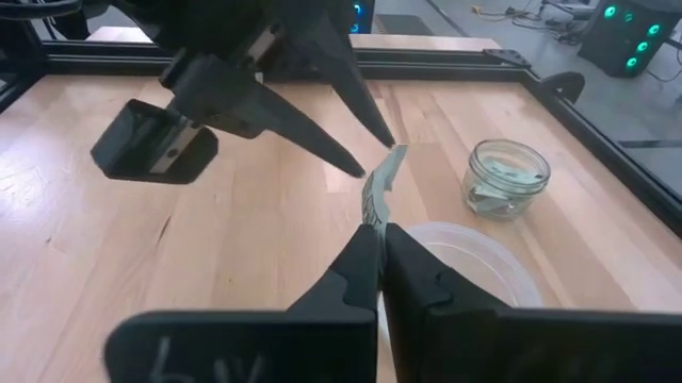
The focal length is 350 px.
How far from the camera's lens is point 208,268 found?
274mm

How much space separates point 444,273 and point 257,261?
0.231 metres

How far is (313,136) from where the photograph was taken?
15.9cm

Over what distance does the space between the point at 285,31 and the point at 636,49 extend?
3422mm

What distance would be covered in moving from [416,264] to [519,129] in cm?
45.2

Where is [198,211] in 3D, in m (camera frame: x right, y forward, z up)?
(-0.129, 0.317, -0.018)

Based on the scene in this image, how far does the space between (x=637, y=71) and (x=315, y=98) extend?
3.359 metres

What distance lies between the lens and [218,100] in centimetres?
15.5

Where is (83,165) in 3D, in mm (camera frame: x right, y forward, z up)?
(-262, 351, 27)

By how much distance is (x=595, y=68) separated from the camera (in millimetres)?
2817

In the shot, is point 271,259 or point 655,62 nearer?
point 271,259

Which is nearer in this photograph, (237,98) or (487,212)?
(237,98)

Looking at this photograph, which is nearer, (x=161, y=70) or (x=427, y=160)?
(x=427, y=160)

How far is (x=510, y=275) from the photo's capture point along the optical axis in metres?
0.231

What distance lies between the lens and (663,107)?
7.810 ft

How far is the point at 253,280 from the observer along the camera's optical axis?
0.269 m

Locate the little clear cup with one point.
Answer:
[507, 178]

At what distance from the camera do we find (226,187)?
0.341 metres
